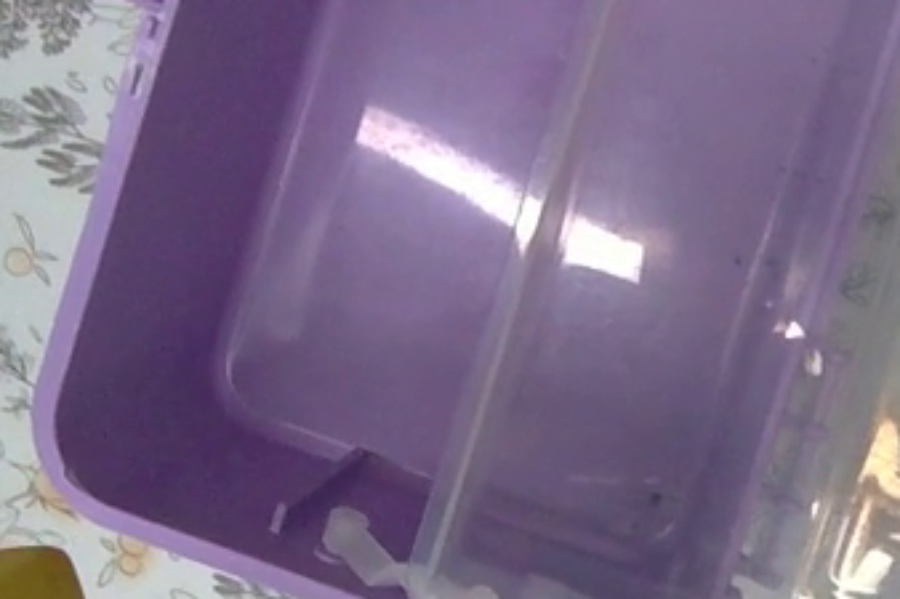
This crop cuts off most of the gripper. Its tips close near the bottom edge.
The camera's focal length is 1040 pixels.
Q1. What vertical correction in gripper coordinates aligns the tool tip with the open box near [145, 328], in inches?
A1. down: 2.6 inches

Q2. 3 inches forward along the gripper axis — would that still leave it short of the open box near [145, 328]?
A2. yes

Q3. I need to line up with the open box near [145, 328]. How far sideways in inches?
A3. left: 4.3 inches

